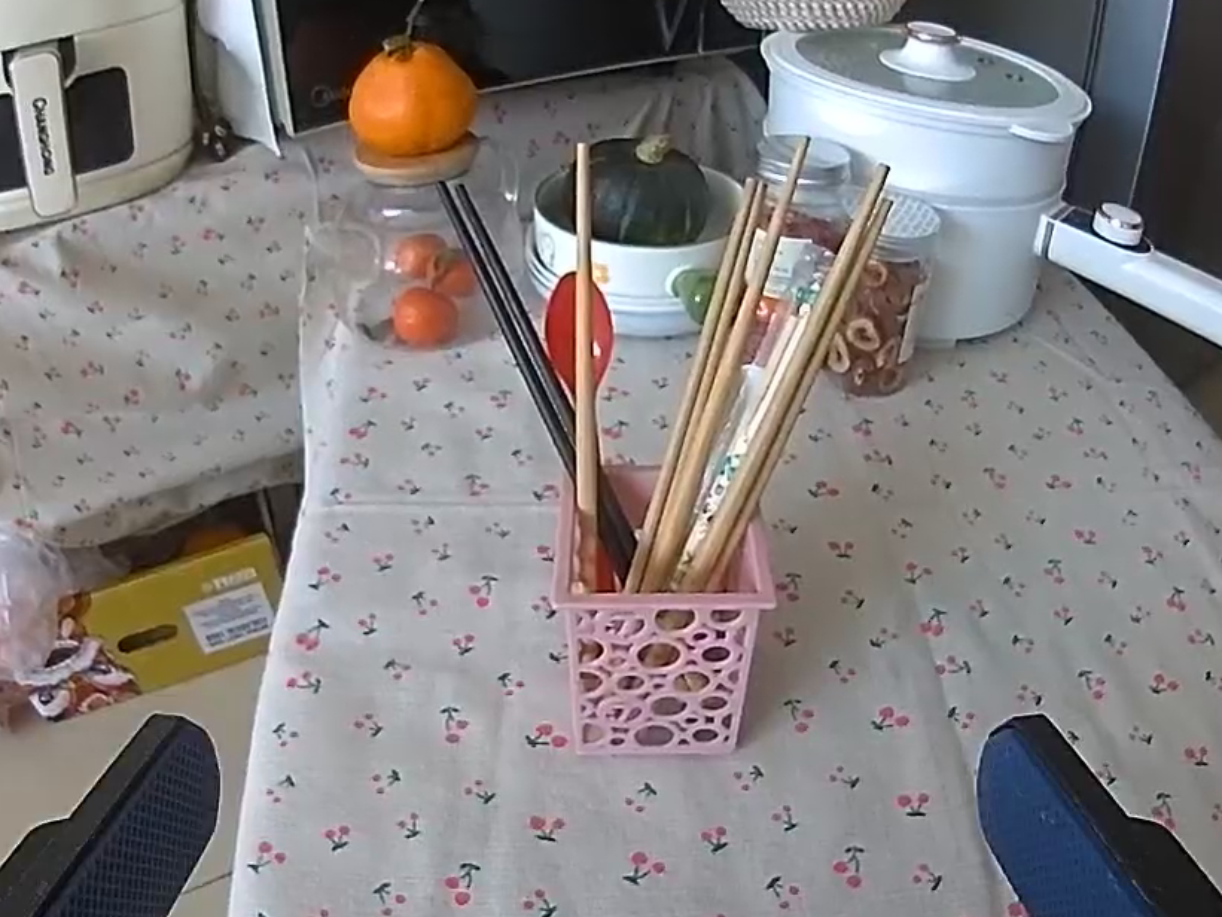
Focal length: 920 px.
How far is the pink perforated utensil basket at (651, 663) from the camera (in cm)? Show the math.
Real span ≈ 6.9 cm
Edges: (568, 624), (755, 641)
Span in the image = √((755 − 568)² + (641 − 624)²) = 188 px
Depth = focal length × real span / span in the image = 920 × 6.9 / 188 = 33.8 cm
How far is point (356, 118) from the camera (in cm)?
53.4
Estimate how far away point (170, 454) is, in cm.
68.6
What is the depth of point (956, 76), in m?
0.553
